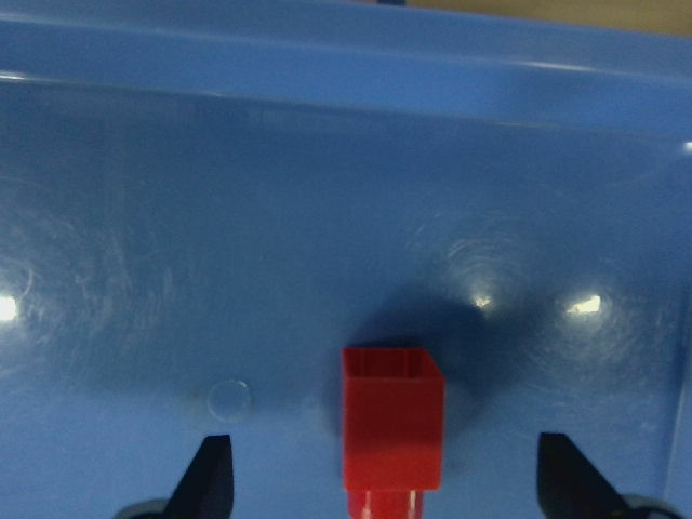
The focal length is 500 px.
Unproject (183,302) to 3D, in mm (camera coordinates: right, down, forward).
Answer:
(-61, 16, 181)

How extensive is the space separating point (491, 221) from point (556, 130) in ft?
0.131

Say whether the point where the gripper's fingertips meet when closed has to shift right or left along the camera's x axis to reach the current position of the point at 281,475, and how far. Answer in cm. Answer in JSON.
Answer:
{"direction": "left", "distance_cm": 3.8}

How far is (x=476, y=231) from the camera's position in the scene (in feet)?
0.605

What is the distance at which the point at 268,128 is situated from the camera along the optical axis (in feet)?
0.574

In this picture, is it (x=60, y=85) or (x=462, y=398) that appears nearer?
(x=60, y=85)

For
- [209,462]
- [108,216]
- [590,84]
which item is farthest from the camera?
[108,216]

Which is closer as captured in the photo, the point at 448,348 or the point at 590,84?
the point at 590,84

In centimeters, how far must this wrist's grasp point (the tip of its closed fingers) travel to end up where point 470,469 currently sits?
5.6

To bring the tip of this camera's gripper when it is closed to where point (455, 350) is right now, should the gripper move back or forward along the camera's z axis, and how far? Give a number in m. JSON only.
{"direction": "forward", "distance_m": 0.029}

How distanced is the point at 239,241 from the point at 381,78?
0.074 m

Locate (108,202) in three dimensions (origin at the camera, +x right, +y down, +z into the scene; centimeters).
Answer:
(-8.5, -2.0, 17.5)

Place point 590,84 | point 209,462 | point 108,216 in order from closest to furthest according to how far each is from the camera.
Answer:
point 209,462 < point 590,84 < point 108,216

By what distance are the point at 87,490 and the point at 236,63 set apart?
0.540 ft

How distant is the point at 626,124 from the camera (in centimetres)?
17.9

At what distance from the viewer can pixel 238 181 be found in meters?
0.177

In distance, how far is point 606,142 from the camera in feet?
0.600

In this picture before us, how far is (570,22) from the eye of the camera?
0.177m

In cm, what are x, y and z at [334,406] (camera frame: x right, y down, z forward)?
(-0.6, 5.6, 19.0)

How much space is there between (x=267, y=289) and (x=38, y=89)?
0.337 ft

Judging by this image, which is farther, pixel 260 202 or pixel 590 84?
pixel 260 202

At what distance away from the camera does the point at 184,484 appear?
0.384ft

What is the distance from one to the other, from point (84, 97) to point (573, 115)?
168mm

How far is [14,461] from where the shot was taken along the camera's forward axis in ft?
0.606

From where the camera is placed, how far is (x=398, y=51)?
14.1 centimetres

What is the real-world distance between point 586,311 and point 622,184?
0.162 ft

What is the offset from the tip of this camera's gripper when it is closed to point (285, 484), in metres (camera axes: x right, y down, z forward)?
(-0.037, 0.029, 0.032)
